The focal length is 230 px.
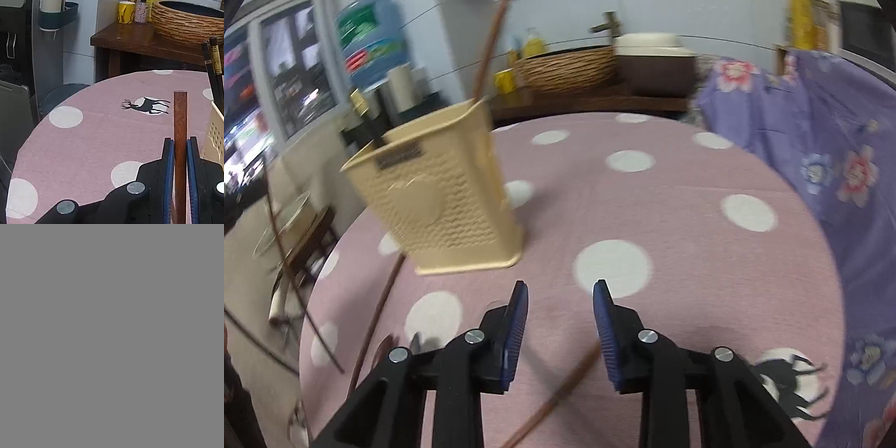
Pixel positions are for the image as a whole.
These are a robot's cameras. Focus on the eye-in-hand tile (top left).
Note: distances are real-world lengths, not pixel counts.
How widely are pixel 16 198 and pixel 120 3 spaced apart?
1.020 metres

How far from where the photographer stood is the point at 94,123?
1.464 ft

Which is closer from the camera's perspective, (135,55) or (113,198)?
(113,198)

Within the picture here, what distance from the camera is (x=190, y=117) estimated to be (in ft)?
1.535

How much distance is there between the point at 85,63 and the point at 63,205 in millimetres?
1005

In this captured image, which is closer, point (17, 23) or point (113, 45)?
point (17, 23)

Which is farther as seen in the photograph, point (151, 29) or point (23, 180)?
point (151, 29)

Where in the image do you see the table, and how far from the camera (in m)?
[91, 134], 0.422 m

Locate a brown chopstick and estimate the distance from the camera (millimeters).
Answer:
(180, 134), 108 millimeters

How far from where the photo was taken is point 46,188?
0.320m

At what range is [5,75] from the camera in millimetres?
904

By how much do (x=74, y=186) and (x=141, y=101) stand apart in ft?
0.873

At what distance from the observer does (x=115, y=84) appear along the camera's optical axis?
57.6 centimetres

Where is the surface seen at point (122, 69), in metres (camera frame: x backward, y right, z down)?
(-0.964, 0.044, -0.181)

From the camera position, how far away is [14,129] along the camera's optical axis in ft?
3.364

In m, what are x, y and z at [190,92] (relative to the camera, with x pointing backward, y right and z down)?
(-0.554, 0.201, -0.047)

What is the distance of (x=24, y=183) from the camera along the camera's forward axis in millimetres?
323

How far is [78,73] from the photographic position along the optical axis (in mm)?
1085

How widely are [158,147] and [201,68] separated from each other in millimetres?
571
